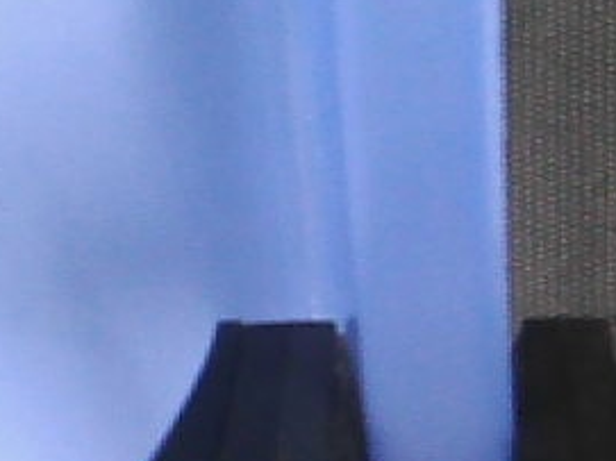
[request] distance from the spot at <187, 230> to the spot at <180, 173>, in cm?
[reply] 0.8 cm
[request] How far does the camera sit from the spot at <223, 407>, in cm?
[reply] 9.8 cm
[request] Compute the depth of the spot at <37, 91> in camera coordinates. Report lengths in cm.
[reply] 15.2 cm
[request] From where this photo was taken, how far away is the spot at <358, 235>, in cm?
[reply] 10.1 cm
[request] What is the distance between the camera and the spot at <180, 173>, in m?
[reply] 0.153 m
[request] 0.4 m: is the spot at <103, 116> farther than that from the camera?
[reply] no
